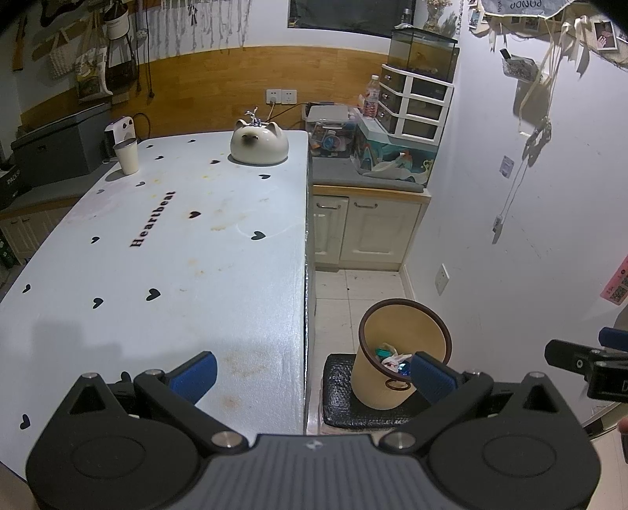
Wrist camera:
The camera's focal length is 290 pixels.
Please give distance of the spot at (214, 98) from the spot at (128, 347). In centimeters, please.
158.7 cm
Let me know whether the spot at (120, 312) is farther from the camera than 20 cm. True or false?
True
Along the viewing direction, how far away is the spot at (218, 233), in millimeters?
561 mm
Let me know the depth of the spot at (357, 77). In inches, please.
52.2 in
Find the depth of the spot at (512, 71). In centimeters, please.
47.6 cm
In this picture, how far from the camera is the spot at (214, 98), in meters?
1.377 m
